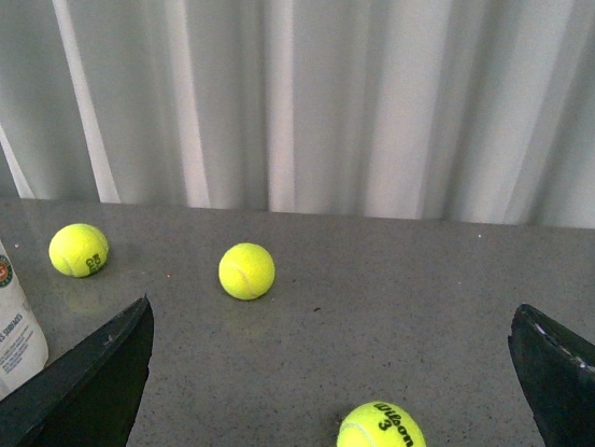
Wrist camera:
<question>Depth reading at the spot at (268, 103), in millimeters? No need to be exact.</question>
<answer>639 mm.</answer>
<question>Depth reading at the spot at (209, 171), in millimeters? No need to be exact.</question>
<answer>690 mm.</answer>
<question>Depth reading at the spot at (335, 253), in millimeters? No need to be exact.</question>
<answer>619 mm.</answer>
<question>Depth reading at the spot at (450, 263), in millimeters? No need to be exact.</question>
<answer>605 mm.</answer>
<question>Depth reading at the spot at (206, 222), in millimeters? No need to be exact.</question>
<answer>687 mm.</answer>
